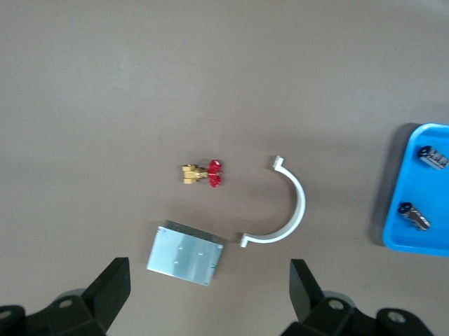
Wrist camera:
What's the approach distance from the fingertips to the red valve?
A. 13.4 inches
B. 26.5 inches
A
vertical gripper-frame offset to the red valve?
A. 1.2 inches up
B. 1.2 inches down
A
